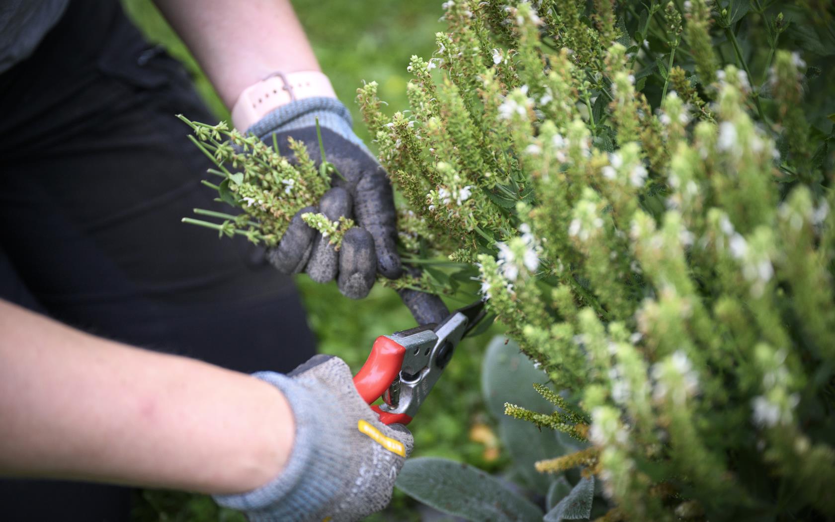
When you look at this picture and think about how far things are from the camera, which would you say is nearer, the lamb's ear leaf at (519, 392) or the gray knit glove at (337, 201)?
The gray knit glove
When you look at this picture and think about how far things are from the camera, which would you say is nearer, the spot at pixel (28, 358) or the wristwatch?
The spot at pixel (28, 358)
When you look at this picture and think about how far things are from the camera, which would you say is nearer, the spot at pixel (42, 121) or the cut flower stem bunch?
The cut flower stem bunch
